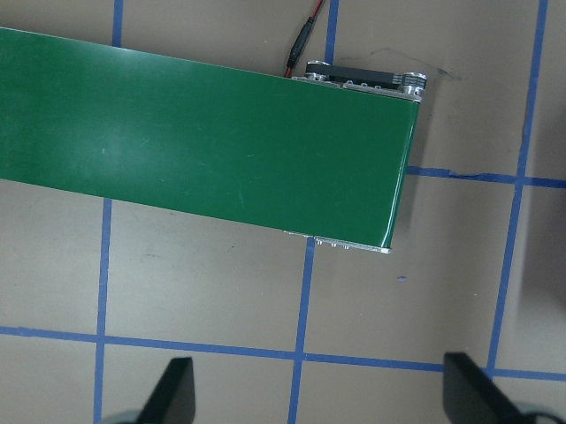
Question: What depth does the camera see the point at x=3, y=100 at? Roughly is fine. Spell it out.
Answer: forty-one centimetres

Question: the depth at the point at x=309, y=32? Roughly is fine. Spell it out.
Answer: forty-seven centimetres

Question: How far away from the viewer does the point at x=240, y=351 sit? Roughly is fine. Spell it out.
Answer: fifty-one centimetres

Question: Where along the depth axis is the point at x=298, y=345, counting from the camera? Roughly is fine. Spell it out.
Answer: fifty-one centimetres

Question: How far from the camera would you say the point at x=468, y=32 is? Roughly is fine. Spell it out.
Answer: forty-seven centimetres

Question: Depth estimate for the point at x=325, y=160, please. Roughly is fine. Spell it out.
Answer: forty-one centimetres

